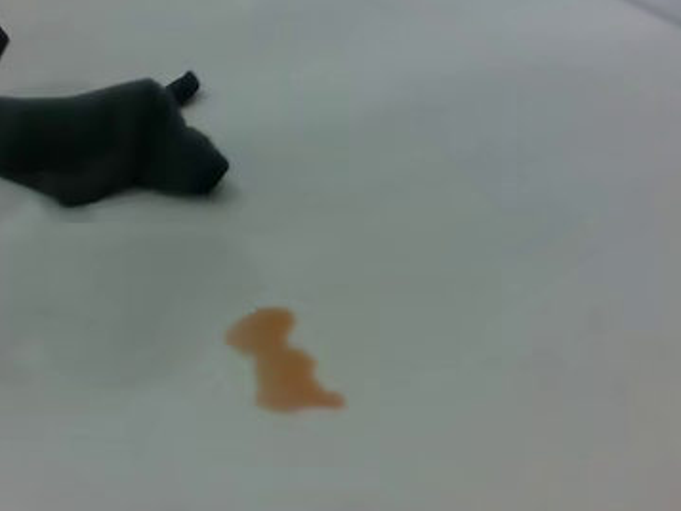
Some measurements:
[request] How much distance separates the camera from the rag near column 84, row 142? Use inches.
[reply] 19.8
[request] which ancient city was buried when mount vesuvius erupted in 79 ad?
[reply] pompeii was buried by the eruption, along with nearby herculaneum.
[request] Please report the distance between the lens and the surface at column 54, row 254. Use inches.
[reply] 18.5
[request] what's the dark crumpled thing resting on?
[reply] a pale grey surface
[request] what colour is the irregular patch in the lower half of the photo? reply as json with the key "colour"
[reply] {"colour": "orange"}
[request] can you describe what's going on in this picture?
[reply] it's a blurry view of a mostly bare, pale grey surface. a crumpled dark cloth-like thing comes in from the left near the top, and there's an irregular orange patch a bit left of centre, lower down. the rest of the surface is empty.
